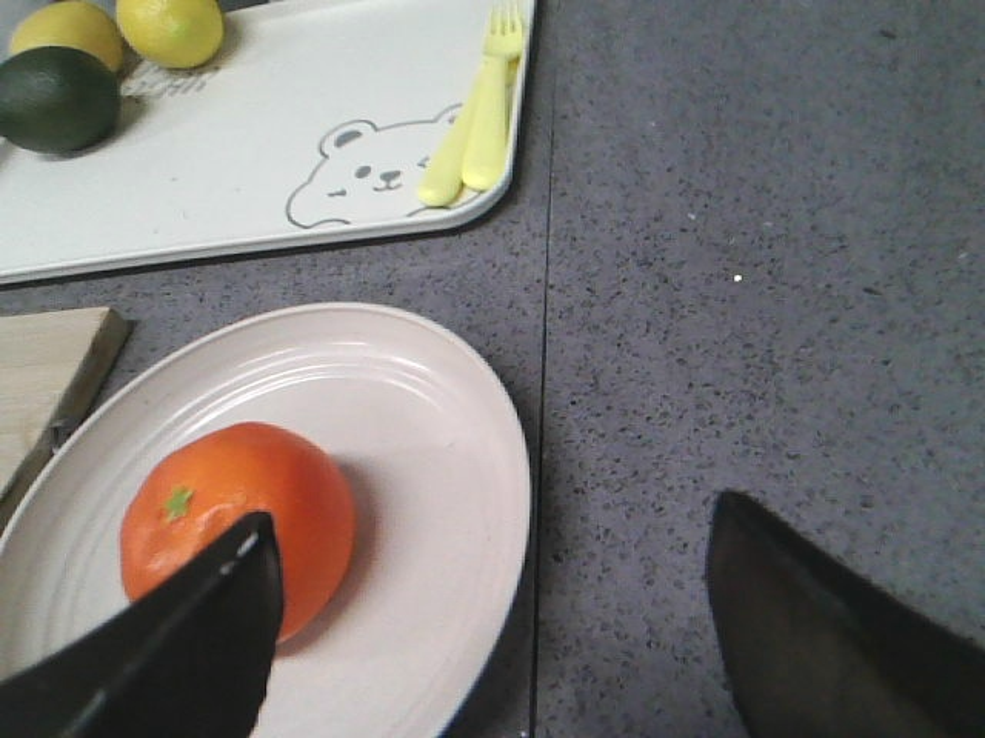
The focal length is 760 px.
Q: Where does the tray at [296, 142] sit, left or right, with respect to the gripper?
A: left
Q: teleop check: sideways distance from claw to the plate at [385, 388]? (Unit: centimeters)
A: 4.5 to the left
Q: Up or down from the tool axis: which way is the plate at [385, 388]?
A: down
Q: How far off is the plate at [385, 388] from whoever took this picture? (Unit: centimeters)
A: 30.4
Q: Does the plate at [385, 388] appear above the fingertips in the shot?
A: yes
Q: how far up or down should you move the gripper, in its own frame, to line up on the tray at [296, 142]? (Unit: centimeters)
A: 2.9 up
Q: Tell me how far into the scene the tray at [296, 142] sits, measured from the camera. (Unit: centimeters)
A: 44.9
